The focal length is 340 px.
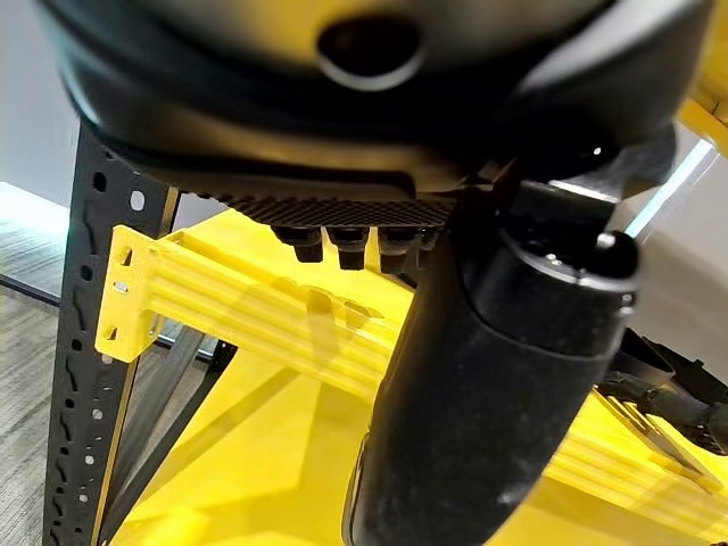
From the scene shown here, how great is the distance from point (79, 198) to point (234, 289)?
5.01 inches

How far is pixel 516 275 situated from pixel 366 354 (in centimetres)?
15.5

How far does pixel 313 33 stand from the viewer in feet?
0.136

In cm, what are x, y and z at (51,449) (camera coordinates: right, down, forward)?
(-34.0, 16.8, 35.5)

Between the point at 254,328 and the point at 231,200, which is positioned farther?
the point at 254,328

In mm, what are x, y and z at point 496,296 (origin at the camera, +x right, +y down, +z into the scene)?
(21, 2, 61)

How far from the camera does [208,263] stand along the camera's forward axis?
203 mm

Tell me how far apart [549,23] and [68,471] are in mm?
527

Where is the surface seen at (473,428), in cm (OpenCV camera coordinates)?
(2.0, 2.9, 7.2)

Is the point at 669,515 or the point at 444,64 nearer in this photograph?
the point at 444,64

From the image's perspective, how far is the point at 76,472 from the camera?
364 millimetres

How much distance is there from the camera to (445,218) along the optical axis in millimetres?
79

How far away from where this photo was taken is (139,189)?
21.1 centimetres

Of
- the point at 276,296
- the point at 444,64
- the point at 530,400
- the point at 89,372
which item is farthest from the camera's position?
the point at 89,372

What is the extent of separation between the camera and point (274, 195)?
65mm

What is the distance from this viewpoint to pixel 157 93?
0.046m

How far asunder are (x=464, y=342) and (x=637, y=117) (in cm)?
4.6

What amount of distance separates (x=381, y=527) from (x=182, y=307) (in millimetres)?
184

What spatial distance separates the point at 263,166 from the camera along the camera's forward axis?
0.056 metres

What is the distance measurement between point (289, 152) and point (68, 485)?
1.672 ft

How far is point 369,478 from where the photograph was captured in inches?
3.58

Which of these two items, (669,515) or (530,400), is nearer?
(530,400)

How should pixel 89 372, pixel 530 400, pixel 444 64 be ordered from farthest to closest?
pixel 89 372, pixel 530 400, pixel 444 64
